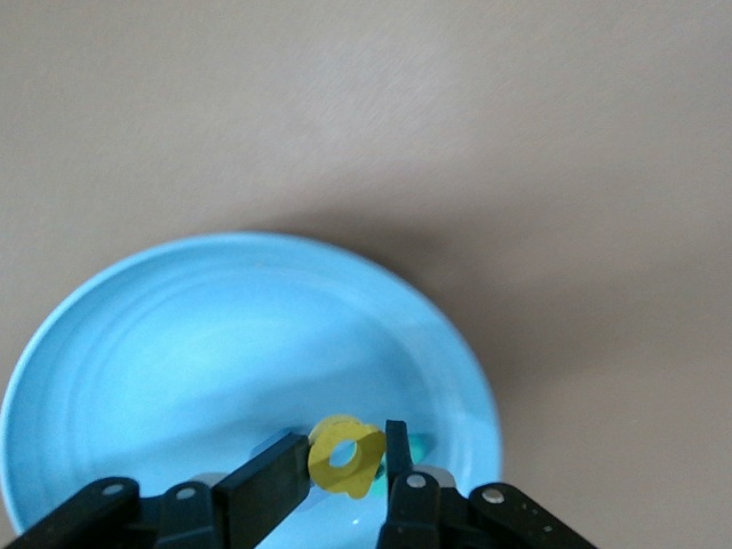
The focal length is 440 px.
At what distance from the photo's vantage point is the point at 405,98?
0.172m

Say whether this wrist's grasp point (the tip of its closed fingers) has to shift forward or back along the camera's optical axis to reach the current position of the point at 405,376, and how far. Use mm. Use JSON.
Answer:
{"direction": "forward", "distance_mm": 24}

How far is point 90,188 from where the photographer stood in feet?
0.570

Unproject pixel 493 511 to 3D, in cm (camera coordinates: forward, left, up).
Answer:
(10.2, -2.9, -5.4)

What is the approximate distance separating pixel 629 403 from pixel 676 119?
126 mm

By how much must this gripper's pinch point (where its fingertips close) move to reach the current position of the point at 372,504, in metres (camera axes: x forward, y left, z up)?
(0.042, -0.012, -0.043)

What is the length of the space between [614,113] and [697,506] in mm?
197

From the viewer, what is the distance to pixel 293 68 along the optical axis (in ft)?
0.549

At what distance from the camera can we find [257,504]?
0.354 feet

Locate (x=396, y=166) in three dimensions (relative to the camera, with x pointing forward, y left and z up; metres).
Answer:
(0.177, -0.011, 0.045)

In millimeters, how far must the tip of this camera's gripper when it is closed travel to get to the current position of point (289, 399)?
39

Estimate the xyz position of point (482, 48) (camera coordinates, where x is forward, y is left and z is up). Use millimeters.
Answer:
(169, -43, 89)

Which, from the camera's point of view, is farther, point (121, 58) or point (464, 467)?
point (464, 467)

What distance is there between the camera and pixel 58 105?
0.546 feet

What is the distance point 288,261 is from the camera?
0.166 metres

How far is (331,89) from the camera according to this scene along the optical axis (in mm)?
170

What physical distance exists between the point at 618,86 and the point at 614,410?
14.3 centimetres

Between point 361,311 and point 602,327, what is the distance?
0.358 feet

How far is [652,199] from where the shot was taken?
0.185m

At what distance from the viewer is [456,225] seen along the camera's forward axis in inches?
7.24

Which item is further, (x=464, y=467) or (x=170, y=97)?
(x=464, y=467)

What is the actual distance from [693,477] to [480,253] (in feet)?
0.525

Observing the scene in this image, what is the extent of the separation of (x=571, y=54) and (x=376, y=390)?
0.157 m

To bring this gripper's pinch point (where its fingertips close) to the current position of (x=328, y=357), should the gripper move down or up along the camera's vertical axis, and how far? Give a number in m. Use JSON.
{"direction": "up", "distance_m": 0.029}

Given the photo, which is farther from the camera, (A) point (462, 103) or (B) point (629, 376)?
(B) point (629, 376)
